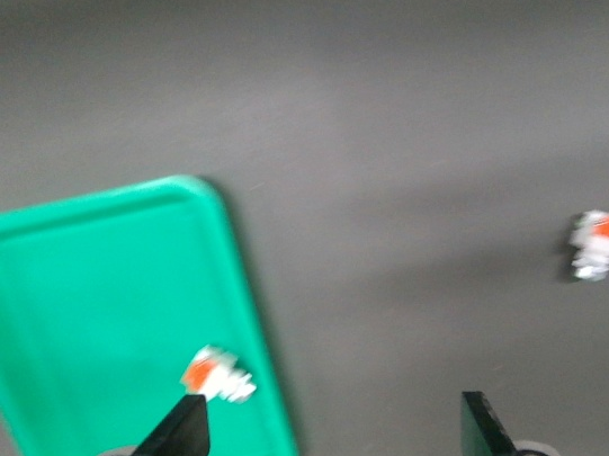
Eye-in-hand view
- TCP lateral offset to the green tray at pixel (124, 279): Left 222 mm.
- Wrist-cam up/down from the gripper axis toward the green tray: Up.
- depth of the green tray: 420 mm.
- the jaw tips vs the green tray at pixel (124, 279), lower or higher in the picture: Lower.
